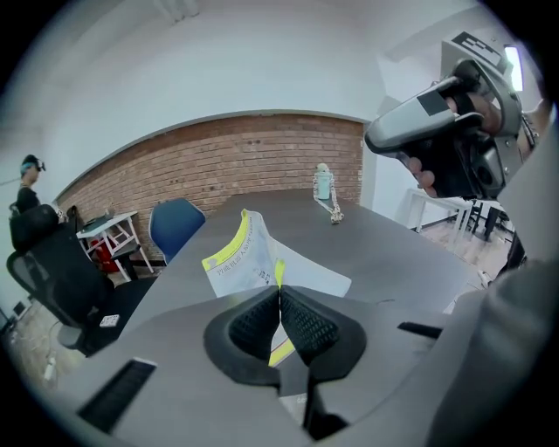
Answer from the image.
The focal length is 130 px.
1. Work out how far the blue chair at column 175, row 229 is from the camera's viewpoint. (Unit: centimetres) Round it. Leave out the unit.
93
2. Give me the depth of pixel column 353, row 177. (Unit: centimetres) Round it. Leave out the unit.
137
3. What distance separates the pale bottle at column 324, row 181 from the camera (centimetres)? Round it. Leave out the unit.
82
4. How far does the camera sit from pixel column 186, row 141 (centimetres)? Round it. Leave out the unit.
102
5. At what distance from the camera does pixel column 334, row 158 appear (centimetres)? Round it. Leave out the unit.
127
